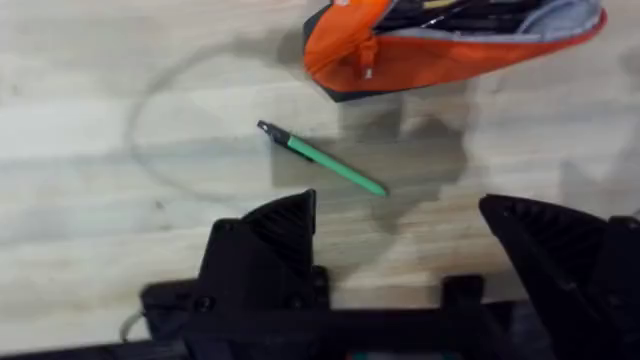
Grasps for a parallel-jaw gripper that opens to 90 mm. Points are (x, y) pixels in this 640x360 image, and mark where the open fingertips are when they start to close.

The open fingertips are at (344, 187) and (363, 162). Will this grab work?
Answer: Yes

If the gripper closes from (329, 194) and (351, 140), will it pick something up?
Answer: Yes

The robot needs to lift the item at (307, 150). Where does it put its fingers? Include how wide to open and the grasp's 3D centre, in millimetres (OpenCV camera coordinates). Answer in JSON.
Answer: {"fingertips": [[328, 178], [344, 152]], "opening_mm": 31, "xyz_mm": [20, -18, 366]}

